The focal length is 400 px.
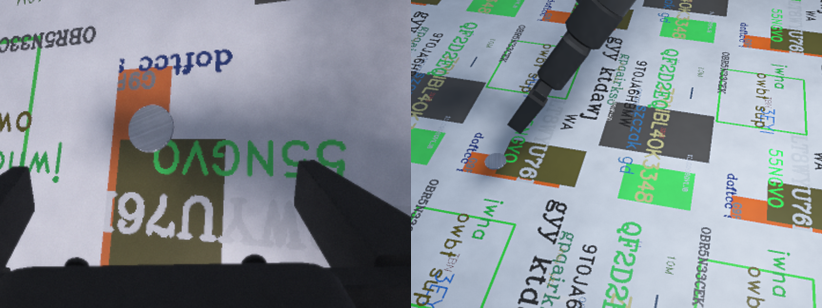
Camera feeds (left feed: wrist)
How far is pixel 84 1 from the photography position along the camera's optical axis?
22.6 centimetres

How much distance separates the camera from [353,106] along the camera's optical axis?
17.8 cm

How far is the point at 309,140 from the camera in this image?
0.591ft

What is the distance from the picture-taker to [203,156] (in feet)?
0.626

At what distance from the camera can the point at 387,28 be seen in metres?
0.180

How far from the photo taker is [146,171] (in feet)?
0.647

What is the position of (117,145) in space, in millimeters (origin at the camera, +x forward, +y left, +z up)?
(204, 46, 5)

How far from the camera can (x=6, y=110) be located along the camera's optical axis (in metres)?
0.227

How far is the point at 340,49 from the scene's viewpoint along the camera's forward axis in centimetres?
18.3

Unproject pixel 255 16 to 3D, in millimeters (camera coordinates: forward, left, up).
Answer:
(196, -23, 67)

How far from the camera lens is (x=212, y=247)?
18.3cm

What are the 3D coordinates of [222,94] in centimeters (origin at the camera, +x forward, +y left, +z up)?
(19.4, -0.8, 2.9)
